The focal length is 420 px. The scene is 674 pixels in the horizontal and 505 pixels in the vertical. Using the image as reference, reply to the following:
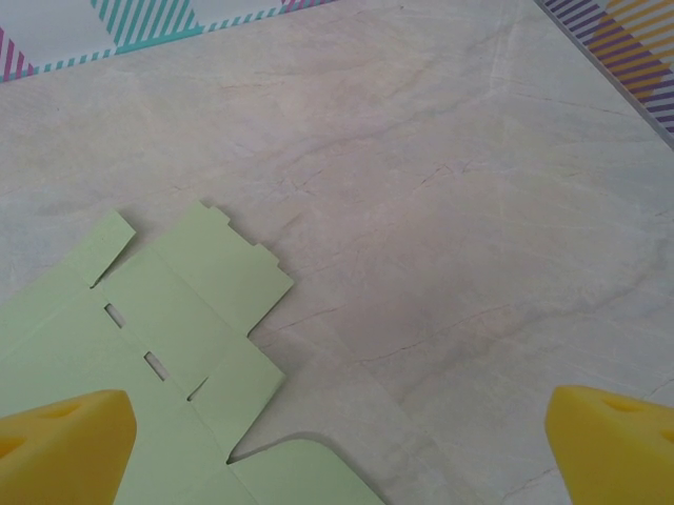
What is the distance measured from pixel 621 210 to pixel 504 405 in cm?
13.9

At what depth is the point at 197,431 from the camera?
205 mm

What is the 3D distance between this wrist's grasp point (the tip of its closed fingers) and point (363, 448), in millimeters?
115

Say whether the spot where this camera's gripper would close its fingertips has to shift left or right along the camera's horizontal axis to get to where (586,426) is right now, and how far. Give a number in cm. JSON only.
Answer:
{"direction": "right", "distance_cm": 4.8}

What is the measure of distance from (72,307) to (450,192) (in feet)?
0.807

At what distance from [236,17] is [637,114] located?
1.209 feet

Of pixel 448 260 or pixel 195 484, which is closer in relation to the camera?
pixel 195 484

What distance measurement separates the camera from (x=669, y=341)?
0.200 metres

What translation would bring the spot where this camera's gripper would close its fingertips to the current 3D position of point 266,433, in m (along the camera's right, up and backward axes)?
(-0.033, -0.053, -0.108)

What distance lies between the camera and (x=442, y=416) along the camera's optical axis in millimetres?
195

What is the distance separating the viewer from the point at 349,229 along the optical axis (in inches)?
10.12

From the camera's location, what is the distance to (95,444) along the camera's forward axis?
0.080 metres

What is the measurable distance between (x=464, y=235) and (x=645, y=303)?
97 mm

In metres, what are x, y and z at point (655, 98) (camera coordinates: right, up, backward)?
(0.256, 0.123, -0.325)

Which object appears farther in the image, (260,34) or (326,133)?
(260,34)

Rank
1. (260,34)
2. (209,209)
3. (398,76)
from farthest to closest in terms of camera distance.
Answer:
(260,34), (398,76), (209,209)

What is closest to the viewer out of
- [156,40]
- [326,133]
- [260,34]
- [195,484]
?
[195,484]

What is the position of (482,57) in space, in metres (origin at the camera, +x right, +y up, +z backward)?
(0.120, 0.157, -0.328)

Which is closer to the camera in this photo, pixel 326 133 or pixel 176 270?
pixel 176 270

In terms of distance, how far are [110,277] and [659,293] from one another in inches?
12.38

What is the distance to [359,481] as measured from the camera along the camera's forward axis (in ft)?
0.609

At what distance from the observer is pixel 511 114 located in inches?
11.48

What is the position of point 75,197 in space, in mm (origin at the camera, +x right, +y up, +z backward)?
(-189, 42, -302)

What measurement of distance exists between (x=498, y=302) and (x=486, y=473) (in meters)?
0.084

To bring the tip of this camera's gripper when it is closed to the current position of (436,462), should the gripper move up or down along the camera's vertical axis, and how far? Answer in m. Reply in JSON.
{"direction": "down", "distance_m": 0.059}

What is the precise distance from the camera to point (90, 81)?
37.7 centimetres

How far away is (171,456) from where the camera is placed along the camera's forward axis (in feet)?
0.659
